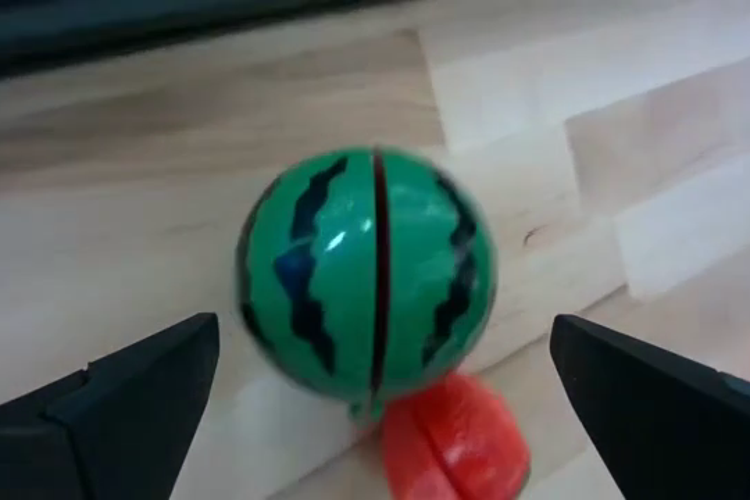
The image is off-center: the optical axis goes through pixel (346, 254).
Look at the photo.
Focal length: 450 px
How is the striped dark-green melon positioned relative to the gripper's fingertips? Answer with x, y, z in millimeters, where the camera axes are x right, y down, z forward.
(-6, -14, -23)
